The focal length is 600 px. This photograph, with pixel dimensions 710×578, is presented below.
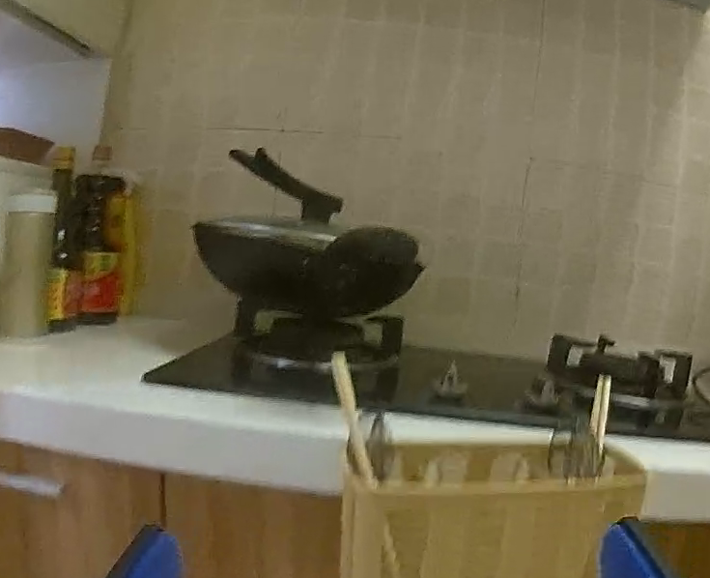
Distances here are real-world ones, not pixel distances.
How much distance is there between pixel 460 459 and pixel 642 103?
935 millimetres

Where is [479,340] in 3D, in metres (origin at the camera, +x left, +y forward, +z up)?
(-0.225, 1.056, -0.091)

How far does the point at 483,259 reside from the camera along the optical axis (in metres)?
1.050

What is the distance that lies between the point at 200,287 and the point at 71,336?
0.328 meters

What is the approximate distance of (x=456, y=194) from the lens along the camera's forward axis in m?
1.048

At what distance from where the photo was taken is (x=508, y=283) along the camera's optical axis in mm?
1049

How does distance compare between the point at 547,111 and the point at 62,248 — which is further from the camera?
the point at 547,111

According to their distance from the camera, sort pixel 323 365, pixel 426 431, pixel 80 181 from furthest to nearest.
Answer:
pixel 80 181
pixel 323 365
pixel 426 431

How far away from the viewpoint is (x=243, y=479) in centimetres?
47.3

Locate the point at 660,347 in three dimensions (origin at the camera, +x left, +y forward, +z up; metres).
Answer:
(-0.585, 1.033, -0.099)

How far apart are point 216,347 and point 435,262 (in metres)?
0.444

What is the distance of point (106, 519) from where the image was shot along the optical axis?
1.652 feet

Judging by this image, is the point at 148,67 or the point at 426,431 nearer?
the point at 426,431

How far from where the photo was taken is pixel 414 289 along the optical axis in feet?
3.477

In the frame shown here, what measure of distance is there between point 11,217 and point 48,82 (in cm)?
52.7

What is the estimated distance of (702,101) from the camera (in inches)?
39.55

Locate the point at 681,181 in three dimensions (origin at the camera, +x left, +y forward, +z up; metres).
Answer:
(-0.622, 1.016, 0.227)

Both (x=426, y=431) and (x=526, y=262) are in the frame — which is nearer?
(x=426, y=431)

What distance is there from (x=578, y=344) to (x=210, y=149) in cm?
72.9

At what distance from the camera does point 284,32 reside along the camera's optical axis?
3.458 feet

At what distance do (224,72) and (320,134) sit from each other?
228mm

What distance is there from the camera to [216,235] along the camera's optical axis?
69.9 centimetres

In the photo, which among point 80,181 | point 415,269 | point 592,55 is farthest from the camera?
point 592,55
